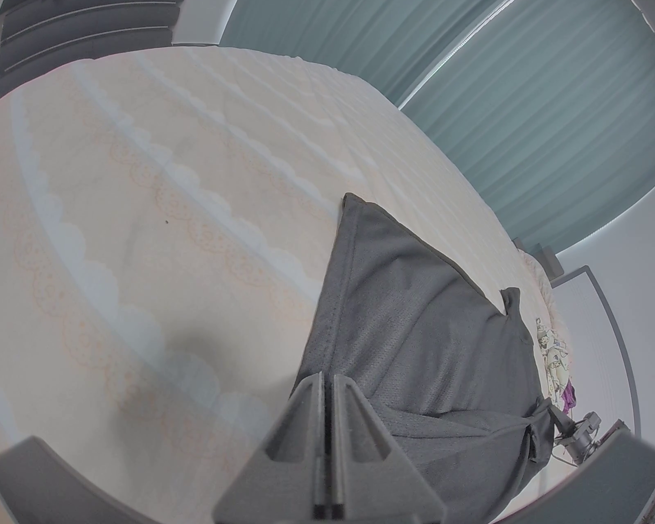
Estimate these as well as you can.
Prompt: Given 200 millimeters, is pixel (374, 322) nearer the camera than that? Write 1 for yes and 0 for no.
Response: 1

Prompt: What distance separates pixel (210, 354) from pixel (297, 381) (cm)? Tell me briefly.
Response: The straight-line distance between pixel (210, 354) and pixel (297, 381) is 4.3 centimeters.

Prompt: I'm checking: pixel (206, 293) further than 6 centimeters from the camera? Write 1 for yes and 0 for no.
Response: 1

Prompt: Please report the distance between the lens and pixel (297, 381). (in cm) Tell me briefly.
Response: The range from the camera to pixel (297, 381) is 9.5 centimeters.

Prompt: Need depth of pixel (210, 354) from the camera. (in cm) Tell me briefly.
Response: The estimated depth of pixel (210, 354) from the camera is 8.1 centimeters.

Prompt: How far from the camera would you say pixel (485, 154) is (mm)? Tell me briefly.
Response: Pixel (485, 154) lies at roughly 1147 millimeters from the camera.

